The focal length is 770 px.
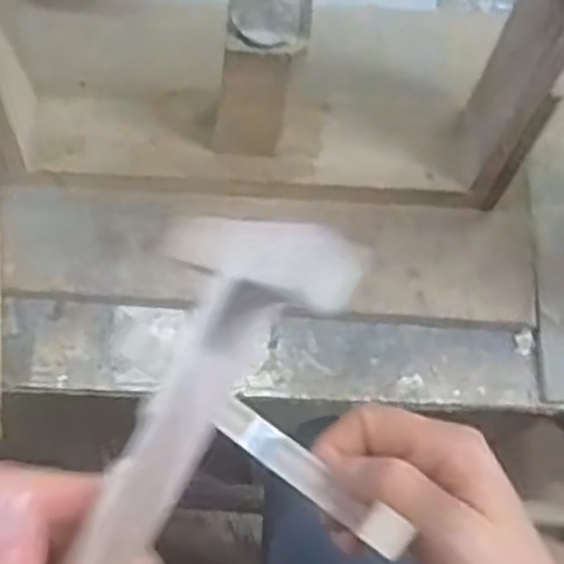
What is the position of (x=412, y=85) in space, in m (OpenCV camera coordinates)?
(0.106, -0.161, 0.710)

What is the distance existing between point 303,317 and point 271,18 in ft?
0.727

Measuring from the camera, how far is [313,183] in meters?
0.640

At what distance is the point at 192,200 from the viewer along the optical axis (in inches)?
25.58

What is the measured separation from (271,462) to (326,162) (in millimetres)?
332

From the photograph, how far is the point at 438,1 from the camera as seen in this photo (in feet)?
2.597

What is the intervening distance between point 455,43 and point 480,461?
0.489 metres

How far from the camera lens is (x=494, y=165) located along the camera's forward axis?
2.048 feet

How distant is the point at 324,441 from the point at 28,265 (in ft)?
1.083

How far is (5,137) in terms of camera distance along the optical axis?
1.919 feet

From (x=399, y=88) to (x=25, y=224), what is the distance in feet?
1.102

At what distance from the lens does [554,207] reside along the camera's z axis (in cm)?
68.8

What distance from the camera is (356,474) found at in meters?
0.354

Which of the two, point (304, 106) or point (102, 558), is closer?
point (102, 558)

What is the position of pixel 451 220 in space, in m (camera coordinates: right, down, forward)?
(0.134, -0.046, 0.670)

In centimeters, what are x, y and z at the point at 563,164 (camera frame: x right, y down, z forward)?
(23.0, -9.3, 70.8)

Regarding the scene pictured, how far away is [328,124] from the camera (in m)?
0.673

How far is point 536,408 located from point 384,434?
290 millimetres

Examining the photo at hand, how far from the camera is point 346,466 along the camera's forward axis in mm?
357
